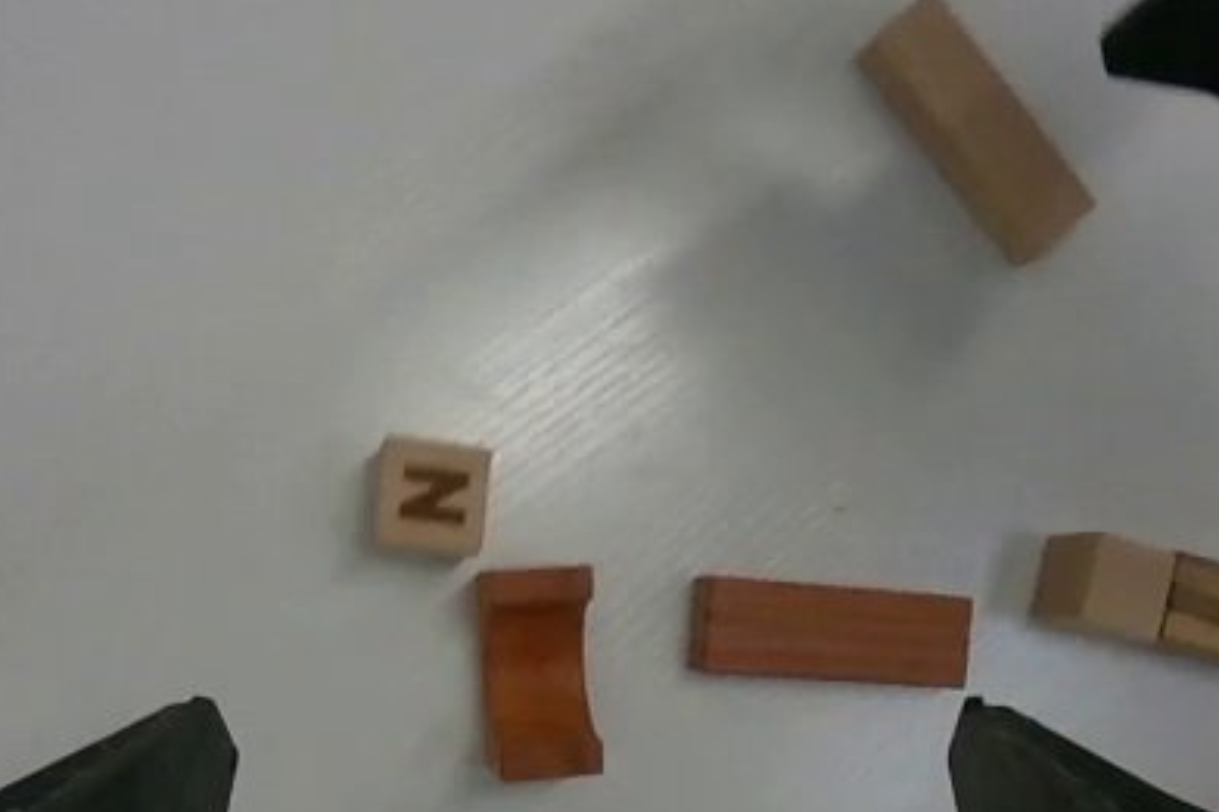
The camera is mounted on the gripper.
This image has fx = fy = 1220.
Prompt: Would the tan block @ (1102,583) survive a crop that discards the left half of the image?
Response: Yes.

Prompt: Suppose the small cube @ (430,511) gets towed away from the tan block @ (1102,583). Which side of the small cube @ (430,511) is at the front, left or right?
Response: Left.

